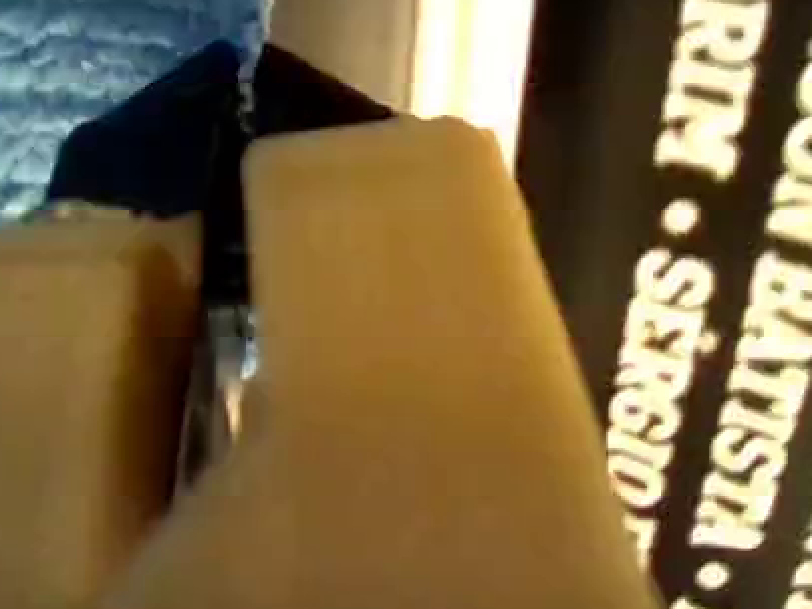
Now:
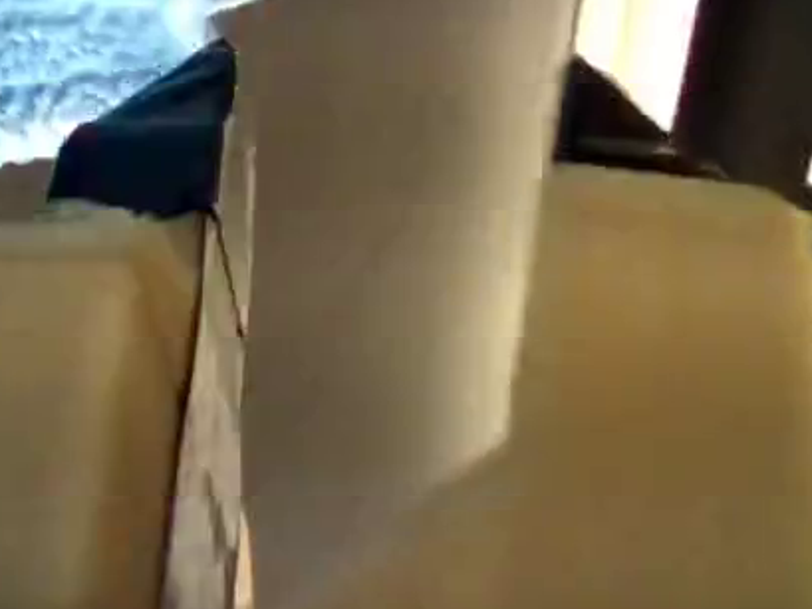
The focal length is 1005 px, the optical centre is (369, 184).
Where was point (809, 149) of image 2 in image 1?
[655, 130]
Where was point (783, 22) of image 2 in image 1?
[626, 12]
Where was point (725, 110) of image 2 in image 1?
[581, 95]
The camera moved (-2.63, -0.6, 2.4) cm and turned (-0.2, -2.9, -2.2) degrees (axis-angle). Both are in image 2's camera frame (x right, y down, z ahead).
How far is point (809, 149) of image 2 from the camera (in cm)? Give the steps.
Match in image 1: (655, 130)
Lens distortion: small
Without the rotation = (655, 130) rotated by (0.2, 2.9, 2.2) degrees = (713, 138)
Disparity in x = 713 - 809 = -96 px
Pixels from centre = 713 - 369 = 344 px
Depth = (focal length * move right - pixels from centre * move ahead) / disparity = (1005 * (-2.63) - 344 * 2.4) / (-96) = (-2643.15 - 825.6) / (-96) = -3468.75 / (-96) = 36.1 cm
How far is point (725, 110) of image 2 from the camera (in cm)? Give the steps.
Match in image 1: (581, 95)
Lens distortion: small
Without the rotation = (581, 95) rotated by (0.2, 2.9, 2.2) degrees = (638, 100)
Disparity in x = 638 - 725 = -87 px
Pixels from centre = 638 - 369 = 269 px
Depth = (focal length * move right - pixels from centre * move ahead) / disparity = (1005 * (-2.63) - 269 * 2.4) / (-87) = (-2643.15 - 645.6) / (-87) = -3288.75 / (-87) = 37.8 cm
